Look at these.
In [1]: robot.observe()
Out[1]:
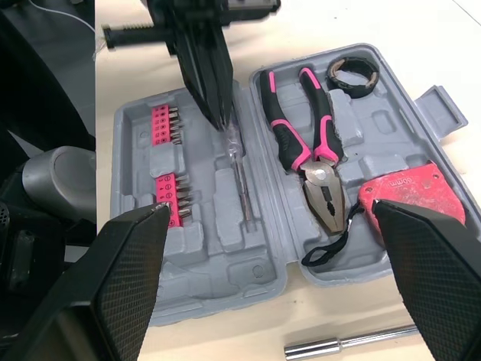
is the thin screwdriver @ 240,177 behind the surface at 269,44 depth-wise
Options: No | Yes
No
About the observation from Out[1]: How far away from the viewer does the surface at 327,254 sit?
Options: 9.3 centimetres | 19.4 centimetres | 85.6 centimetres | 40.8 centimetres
19.4 centimetres
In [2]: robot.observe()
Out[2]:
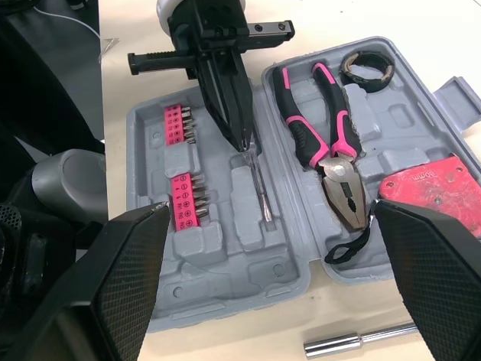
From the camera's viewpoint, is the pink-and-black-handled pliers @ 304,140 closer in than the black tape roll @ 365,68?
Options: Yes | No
Yes
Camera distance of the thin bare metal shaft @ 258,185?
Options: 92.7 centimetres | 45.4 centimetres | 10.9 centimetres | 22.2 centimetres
22.2 centimetres
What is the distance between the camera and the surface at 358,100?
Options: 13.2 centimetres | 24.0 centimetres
24.0 centimetres
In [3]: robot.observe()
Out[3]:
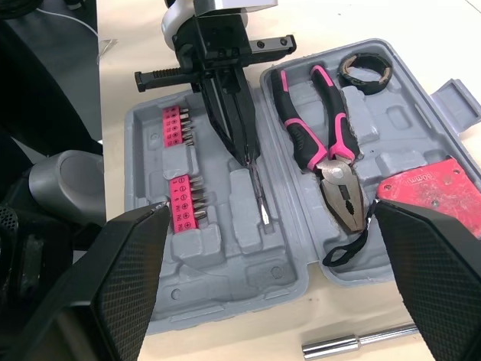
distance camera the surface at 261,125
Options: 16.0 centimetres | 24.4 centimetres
24.4 centimetres
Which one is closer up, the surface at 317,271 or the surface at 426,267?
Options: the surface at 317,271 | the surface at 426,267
the surface at 426,267
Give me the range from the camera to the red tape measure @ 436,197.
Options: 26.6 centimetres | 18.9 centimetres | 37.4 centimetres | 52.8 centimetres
18.9 centimetres
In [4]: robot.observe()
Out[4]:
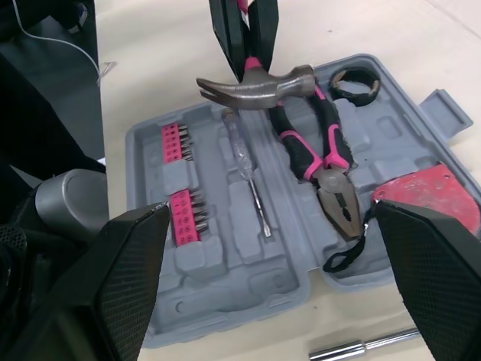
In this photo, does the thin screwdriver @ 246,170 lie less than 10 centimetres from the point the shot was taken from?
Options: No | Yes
No
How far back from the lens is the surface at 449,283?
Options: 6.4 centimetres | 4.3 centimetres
6.4 centimetres
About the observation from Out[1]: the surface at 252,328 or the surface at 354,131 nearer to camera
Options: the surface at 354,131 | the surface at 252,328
the surface at 252,328
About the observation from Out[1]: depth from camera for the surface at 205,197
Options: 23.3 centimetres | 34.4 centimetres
23.3 centimetres
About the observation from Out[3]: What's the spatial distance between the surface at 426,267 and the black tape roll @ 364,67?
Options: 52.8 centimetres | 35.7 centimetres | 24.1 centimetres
24.1 centimetres
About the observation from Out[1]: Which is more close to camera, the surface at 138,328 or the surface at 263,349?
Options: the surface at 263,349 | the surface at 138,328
the surface at 138,328
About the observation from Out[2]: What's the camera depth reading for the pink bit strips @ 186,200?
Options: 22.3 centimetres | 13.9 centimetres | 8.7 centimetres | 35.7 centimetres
22.3 centimetres
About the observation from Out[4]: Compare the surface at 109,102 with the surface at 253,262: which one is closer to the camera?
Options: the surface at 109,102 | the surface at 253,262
the surface at 253,262
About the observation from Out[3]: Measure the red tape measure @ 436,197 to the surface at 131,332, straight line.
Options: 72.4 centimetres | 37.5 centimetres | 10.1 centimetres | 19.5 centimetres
19.5 centimetres
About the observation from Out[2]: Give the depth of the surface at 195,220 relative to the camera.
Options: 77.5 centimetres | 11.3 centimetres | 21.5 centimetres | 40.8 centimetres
21.5 centimetres
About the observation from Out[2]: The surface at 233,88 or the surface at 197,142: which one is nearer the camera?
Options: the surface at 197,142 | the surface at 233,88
the surface at 233,88
